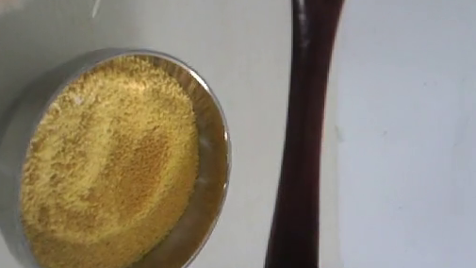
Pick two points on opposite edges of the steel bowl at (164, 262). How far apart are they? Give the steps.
Physical size ≈ 13.6 cm
Opposite edges: (16, 103), (207, 238)
Apparent size = sqrt((207 - 16)^2 + (238 - 103)^2) = 234 px
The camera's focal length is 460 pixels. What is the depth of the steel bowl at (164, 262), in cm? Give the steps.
Depth = focal length * physical size / apparent size = 460 * 13.6 / 234 = 26.7 cm
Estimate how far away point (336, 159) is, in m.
0.590
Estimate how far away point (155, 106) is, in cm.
26.5
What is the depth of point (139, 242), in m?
0.285
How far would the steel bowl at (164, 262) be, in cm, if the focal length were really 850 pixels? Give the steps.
Depth = focal length * physical size / apparent size = 850 * 13.6 / 234 = 49.4 cm
